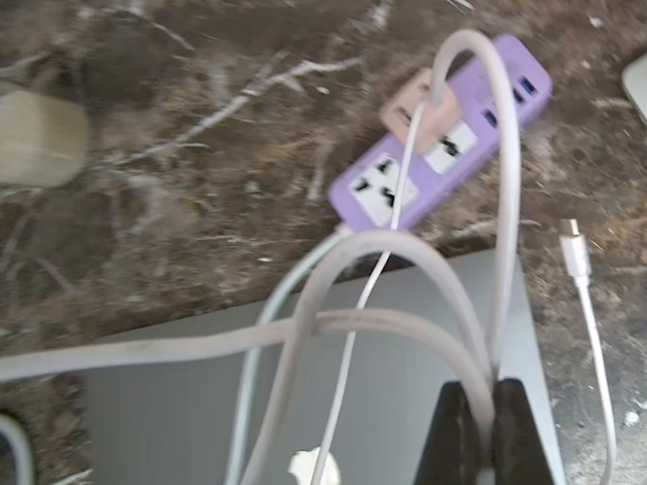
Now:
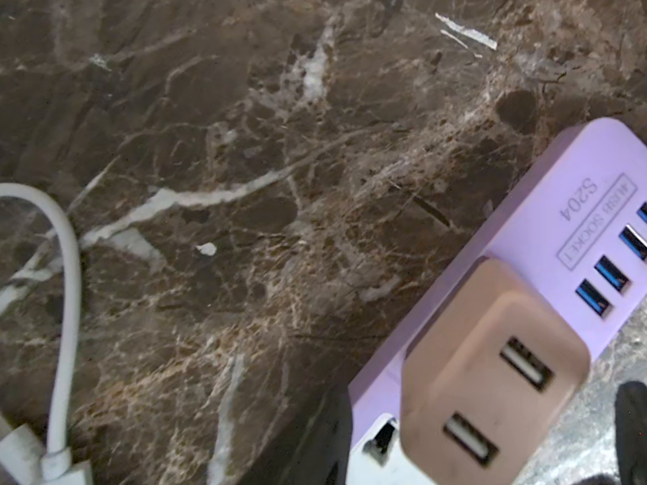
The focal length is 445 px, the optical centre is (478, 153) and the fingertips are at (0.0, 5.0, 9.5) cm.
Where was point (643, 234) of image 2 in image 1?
[519, 90]
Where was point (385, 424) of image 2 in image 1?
[386, 159]
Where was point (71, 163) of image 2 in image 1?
[272, 46]
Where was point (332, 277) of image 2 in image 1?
[376, 111]
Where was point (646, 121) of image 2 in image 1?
[548, 51]
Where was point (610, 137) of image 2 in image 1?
[508, 43]
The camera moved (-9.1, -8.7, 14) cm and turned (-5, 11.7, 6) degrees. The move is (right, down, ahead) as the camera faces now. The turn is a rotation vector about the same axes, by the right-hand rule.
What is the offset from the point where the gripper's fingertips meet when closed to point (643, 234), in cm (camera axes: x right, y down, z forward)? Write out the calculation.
In image 1: (519, 90)
Lens distortion: small
Without the rotation = (519, 90) rotated by (5, -11.7, -6) degrees = (419, 50)
Disparity in x = 419 - 643 = -224 px
Pixels from centre = 419 - 478 = -59 px
Depth = (focal length * move right - pixels from centre * move ahead) / disparity = (445 * (-9.1) - (-59) * 14) / (-224) = (-4049.5 - (-826)) / (-224) = -3223.5 / (-224) = 14.4 cm
Right of the camera = (x - centre x) * depth / focal length = (643 - 478) * 14.4 / 445 = 5.3 cm
Down from the camera = (y - centre y) * depth / focal length = (234 - 153) * 14.4 / 445 = 2.6 cm
Offset = (right, down, depth) - fingertips = (5.3, 2.6, 14.4) - (0.0, 5.0, 9.5) = (5.3, -2.4, 4.9) cm
Between the fingers? no
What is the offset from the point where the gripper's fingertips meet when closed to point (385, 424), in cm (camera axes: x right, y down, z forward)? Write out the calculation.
In image 1: (386, 159)
Lens distortion: small
Without the rotation = (386, 159) rotated by (5, -11.7, -6) degrees = (285, 134)
Disparity in y = 134 - 424 = -290 px
Pixels from centre = 134 - 153 = -19 px
Depth = (focal length * move down - pixels from centre * move ahead) / disparity = (445 * (-8.7) - (-19) * 14) / (-290) = (-3871.5 - (-266)) / (-290) = -3605.5 / (-290) = 12.4 cm
Right of the camera ~ -2.6 cm
Down from the camera ~ 7.1 cm
Offset = (right, down, depth) - fingertips = (-2.6, 7.1, 12.4) - (0.0, 5.0, 9.5) = (-2.6, 2.1, 2.9) cm
Between the fingers? no
